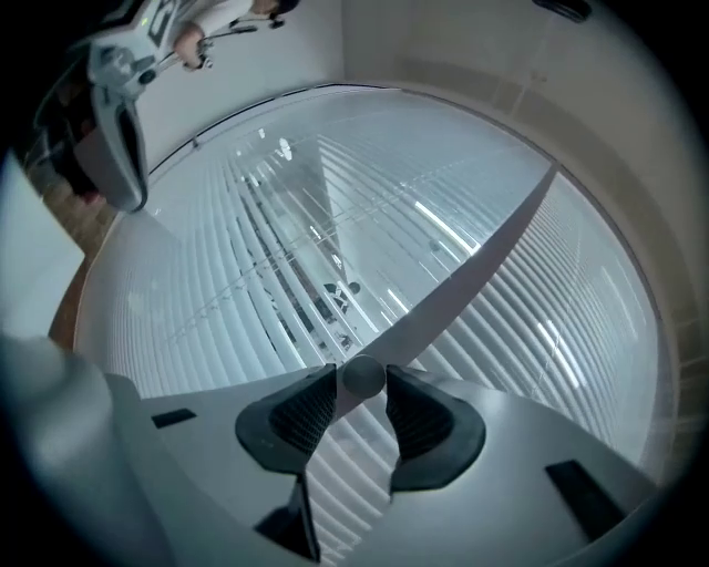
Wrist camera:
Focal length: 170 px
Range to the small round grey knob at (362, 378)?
about 0.109 meters
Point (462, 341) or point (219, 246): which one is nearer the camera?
point (462, 341)
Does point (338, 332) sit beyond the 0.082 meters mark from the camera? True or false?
true
